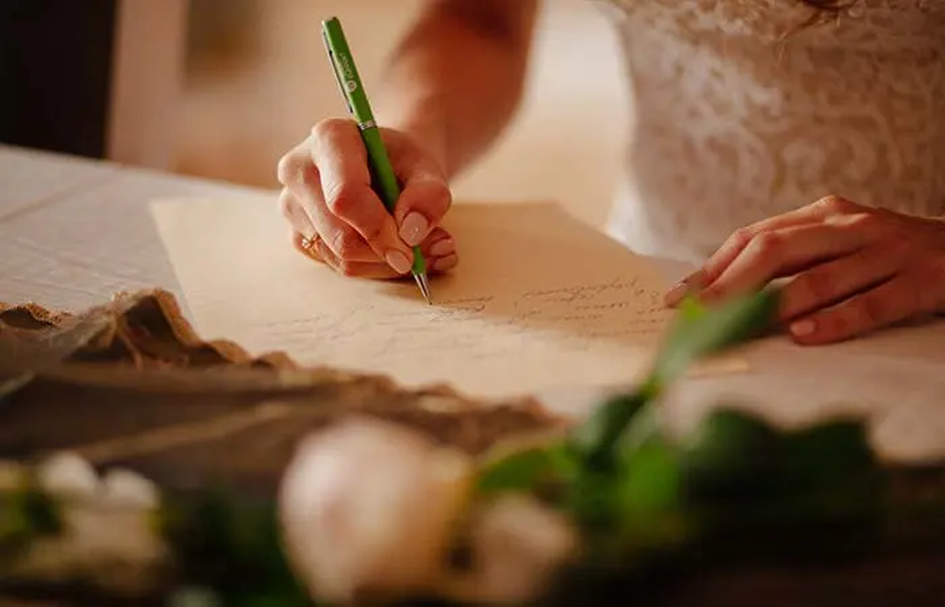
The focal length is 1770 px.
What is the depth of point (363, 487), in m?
0.483
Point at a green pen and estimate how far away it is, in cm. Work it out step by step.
Position in the image: (367, 131)
Endpoints: (327, 20), (429, 301)
Apparent span = sqrt((429 - 327)^2 + (301 - 20)^2) = 299 px
Actual span ≈ 13.3 cm
Depth = focal length * actual span / apparent span = 1770 * 13.3 / 299 = 78.7 cm
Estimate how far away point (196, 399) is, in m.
0.611
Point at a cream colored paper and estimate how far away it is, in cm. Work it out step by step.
Position in the image: (473, 317)
Endpoints: (177, 273), (744, 366)
Apparent span = sqrt((744 - 177)^2 + (366 - 273)^2) = 575 px
Actual span ≈ 24.6 cm
Depth = focal length * actual span / apparent span = 1770 * 24.6 / 575 = 75.7 cm
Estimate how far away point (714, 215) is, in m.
0.982
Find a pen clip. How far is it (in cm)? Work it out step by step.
Position in the image: (336, 72)
Endpoints: (323, 29), (353, 116)
Apparent span = sqrt((353 - 323)^2 + (116 - 29)^2) = 92 px
Actual span ≈ 4.1 cm
Depth = focal length * actual span / apparent span = 1770 * 4.1 / 92 = 78.9 cm
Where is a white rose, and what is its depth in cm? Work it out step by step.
Position in the image: (371, 510)
Endpoints: (289, 557), (465, 456)
Apparent span = sqrt((465 - 289)^2 + (557 - 456)^2) = 203 px
Actual span ≈ 5.6 cm
Depth = focal length * actual span / apparent span = 1770 * 5.6 / 203 = 48.8 cm
